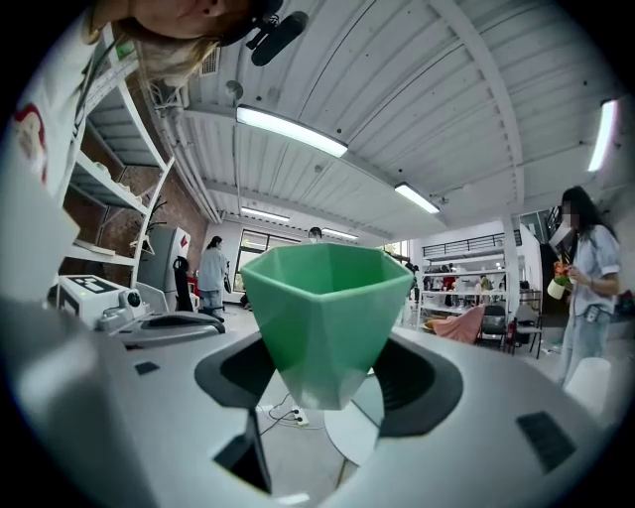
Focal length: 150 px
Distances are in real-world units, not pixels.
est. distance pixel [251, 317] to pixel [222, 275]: 1.72 meters
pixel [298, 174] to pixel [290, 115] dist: 1.15 meters
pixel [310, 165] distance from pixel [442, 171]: 2.20 meters
